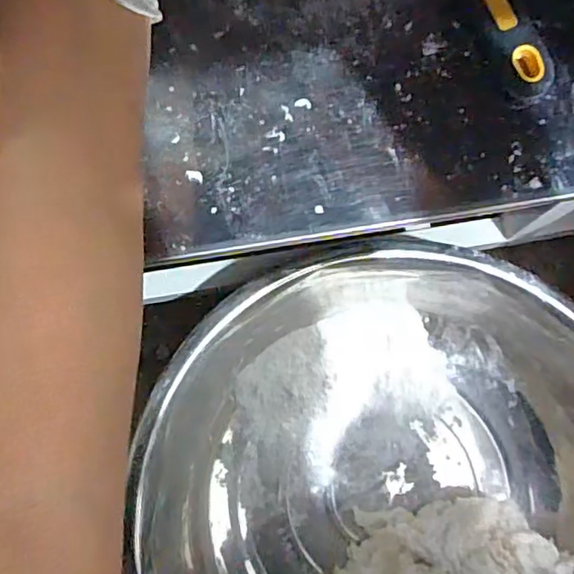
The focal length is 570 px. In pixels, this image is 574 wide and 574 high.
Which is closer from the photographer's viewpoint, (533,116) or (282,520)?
(533,116)

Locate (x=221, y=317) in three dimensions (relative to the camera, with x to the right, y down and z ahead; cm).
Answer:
(-5.7, 2.5, 50.2)

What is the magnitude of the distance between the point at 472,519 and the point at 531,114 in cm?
39.1

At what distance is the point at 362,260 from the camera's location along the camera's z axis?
20.98 inches

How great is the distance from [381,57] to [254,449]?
0.421 meters

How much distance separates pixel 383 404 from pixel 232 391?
16.6cm

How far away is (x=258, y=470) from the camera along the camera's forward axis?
611mm

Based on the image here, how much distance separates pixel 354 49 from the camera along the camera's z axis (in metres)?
0.338

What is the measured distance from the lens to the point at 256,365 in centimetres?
61.0

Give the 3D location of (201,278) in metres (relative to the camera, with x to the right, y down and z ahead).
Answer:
(-0.086, -0.009, 0.576)

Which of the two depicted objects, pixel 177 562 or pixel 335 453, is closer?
pixel 177 562

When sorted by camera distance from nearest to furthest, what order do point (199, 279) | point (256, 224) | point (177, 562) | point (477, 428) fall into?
point (256, 224)
point (177, 562)
point (199, 279)
point (477, 428)

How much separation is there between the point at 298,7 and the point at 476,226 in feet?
1.149

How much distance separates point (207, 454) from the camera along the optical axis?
1.837 ft

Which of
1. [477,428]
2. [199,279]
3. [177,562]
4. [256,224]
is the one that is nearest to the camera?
[256,224]

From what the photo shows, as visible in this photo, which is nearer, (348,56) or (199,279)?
(348,56)

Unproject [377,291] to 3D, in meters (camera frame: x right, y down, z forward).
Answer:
(0.096, 0.004, 0.624)

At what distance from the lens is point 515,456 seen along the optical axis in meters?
0.617

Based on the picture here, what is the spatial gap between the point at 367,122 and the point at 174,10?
5.17 inches

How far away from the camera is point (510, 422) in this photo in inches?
24.54

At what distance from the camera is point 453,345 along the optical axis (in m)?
0.633

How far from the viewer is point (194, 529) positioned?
52.8 centimetres

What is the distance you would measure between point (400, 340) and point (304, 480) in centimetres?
17.9
